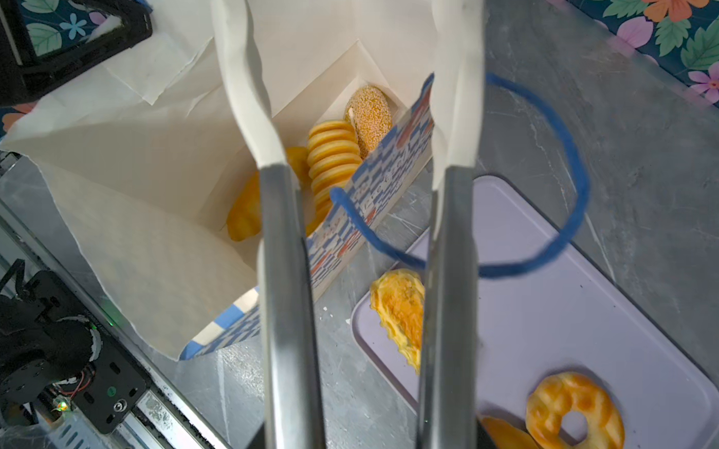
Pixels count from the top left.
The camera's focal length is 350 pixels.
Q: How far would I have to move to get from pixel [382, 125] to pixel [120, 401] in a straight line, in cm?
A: 42.8 centimetres
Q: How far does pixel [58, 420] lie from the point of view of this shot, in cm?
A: 41.9 centimetres
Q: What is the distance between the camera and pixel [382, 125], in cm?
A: 39.6 centimetres
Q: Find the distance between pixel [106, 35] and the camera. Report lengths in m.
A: 0.197 metres
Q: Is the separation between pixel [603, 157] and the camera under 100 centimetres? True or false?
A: true
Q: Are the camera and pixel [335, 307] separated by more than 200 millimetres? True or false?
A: true
